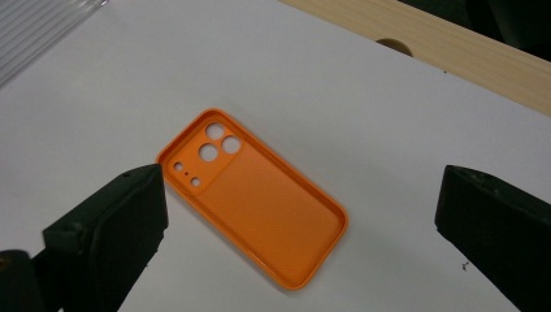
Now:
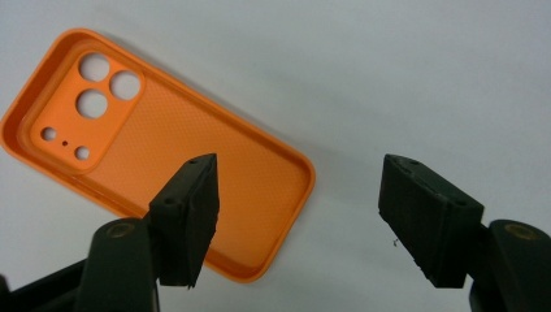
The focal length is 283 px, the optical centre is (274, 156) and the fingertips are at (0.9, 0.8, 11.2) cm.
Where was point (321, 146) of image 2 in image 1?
[353, 203]
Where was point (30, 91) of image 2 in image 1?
[177, 139]
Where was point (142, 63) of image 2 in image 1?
[246, 132]
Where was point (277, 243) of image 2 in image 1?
[315, 266]
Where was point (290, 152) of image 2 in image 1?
[332, 203]
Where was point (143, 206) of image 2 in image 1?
[228, 225]
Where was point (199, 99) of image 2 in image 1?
[277, 160]
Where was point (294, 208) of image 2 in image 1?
[329, 244]
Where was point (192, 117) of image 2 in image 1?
[269, 172]
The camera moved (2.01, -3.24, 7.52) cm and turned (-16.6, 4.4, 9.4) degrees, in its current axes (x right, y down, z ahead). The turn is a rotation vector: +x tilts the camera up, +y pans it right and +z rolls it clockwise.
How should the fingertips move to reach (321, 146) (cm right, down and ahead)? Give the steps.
Same point in image 1: (353, 203)
Lens distortion: small
Corrected for the turn = (353, 203) rotated by (16.6, -4.4, -9.4) degrees = (330, 109)
Parallax in y = 109 - 146 = -37 px
Pixels from centre = 109 - 156 = -47 px
Depth = (focal length * move down - pixels from centre * move ahead) / parallax = (283 * (-3.24) - (-47) * 7.52) / (-37) = (-916.92 - (-353.44)) / (-37) = -563.48 / (-37) = 15.2 cm
Right of the camera = (x - centre x) * depth / focal length = (321 - 274) * 15.2 / 283 = 2.5 cm
Down from the camera = (y - centre y) * depth / focal length = (146 - 156) * 15.2 / 283 = -0.5 cm
From the fingertips = (right, down, depth) - fingertips = (2.5, -0.5, 15.2) - (0.9, 0.8, 11.2) = (1.6, -1.3, 4.0) cm
Between the fingers? no
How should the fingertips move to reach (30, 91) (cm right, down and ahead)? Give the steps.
Same point in image 1: (177, 139)
Lens distortion: small
Corrected for the turn = (177, 139) rotated by (16.6, -4.4, -9.4) degrees = (137, 71)
Parallax in x = 137 - 30 = 107 px
Pixels from centre = 137 - 274 = -137 px
Depth = (focal length * move right - pixels from centre * move ahead) / parallax = (283 * 2.01 - (-137) * 7.52) / 107 = (568.83 - (-1030.24)) / 107 = 1599.07 / 107 = 14.9 cm
Right of the camera ≈ -13.0 cm
Down from the camera ≈ -3.5 cm
From the fingertips = (right, down, depth) - fingertips = (-13.0, -3.5, 14.9) - (0.9, 0.8, 11.2) = (-13.9, -4.3, 3.7) cm
Between the fingers? no
